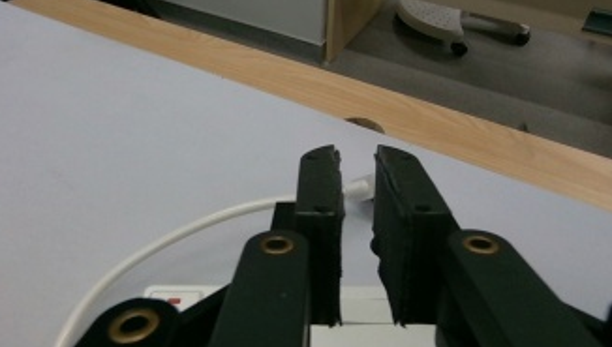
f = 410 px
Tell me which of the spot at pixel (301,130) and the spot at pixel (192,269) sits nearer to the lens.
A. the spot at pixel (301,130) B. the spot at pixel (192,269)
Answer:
B
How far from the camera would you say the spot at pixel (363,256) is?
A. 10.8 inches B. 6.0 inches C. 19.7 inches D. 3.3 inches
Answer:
A
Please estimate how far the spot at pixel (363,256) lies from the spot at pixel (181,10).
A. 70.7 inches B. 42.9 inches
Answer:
A
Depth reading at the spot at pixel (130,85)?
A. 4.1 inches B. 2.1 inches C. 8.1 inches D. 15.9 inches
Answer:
D
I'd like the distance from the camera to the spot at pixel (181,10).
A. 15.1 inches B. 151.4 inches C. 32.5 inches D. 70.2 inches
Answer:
D
